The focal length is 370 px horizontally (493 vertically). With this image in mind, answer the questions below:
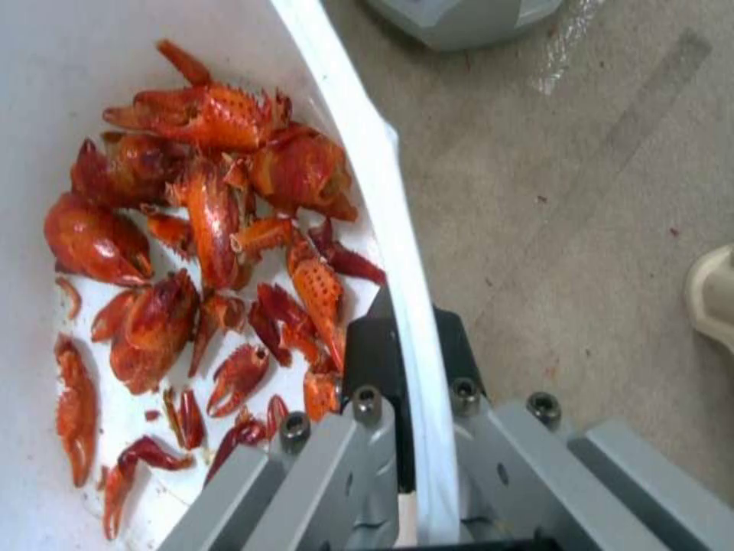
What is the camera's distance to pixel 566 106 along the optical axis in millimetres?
685

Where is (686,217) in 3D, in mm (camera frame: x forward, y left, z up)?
(656, -565, 75)

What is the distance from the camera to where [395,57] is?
75.2 cm

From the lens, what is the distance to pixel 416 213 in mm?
767

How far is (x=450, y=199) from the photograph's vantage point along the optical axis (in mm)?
749

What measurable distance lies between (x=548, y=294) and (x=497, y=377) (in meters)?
0.157

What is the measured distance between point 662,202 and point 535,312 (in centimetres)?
25.9

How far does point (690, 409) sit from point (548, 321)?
0.894 feet

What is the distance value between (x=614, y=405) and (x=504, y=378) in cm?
20.2

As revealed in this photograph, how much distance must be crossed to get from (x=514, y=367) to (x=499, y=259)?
164mm

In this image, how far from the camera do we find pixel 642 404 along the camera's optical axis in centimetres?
69.5

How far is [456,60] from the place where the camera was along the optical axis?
72.4 cm

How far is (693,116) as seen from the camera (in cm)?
64.1

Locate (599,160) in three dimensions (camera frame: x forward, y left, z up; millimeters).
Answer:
(680, -424, 156)

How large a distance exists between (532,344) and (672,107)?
1.285ft

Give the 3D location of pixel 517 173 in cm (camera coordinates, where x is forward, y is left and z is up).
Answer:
(71.5, -28.7, 14.5)

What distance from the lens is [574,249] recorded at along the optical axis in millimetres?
701

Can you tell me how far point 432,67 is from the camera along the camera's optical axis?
73.7 centimetres
